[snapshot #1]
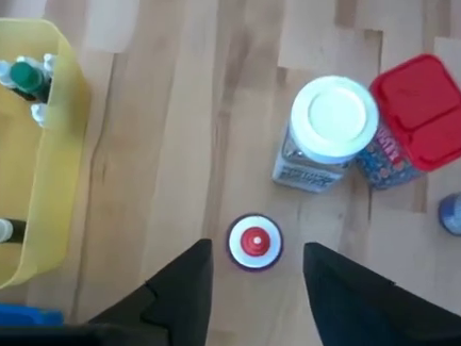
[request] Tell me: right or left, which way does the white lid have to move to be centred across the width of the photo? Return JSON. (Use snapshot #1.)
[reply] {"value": "left"}
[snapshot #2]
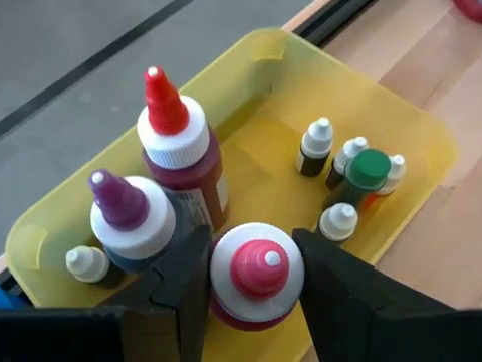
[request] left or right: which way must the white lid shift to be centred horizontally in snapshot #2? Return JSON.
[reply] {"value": "right"}
